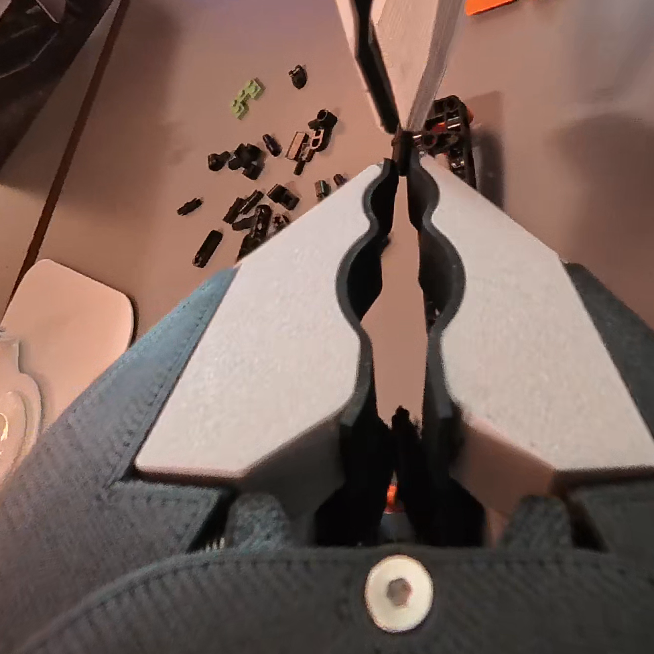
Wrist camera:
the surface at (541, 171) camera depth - 19.5 cm
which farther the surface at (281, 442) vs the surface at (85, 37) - The surface at (85, 37)
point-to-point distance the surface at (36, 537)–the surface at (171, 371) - 2.3 cm
